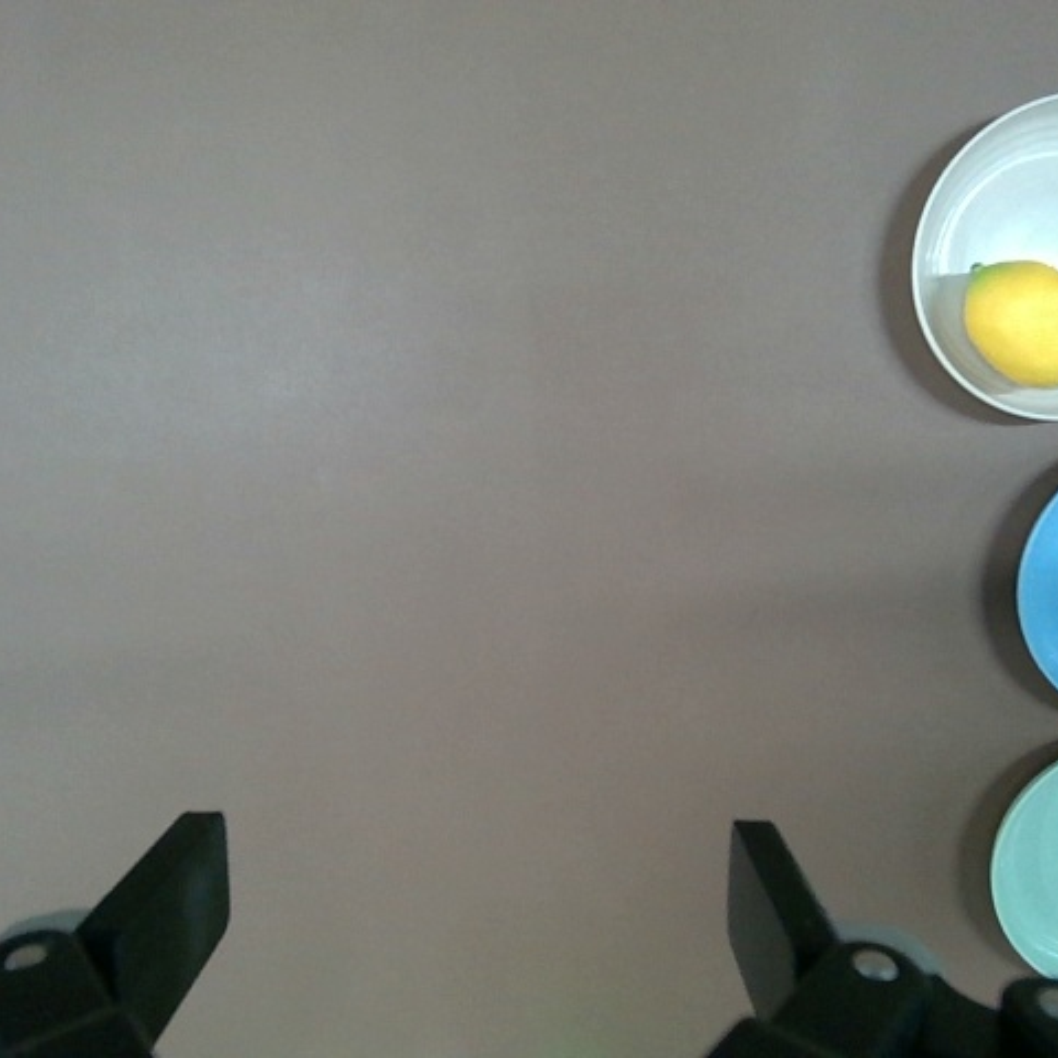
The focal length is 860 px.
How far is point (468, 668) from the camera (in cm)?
60.6
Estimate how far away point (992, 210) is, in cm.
54.2
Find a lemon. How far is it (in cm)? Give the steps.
Position in the image: (1034, 325)
Edge pixels: (1033, 261), (1033, 386)
Size in pixels = 386 − 261 = 125 px
Real size ≈ 7.4 cm
Distance from the camera = focal length × real size / size in pixels = 860 × 7.4 / 125 = 50.9 cm
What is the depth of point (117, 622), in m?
0.608
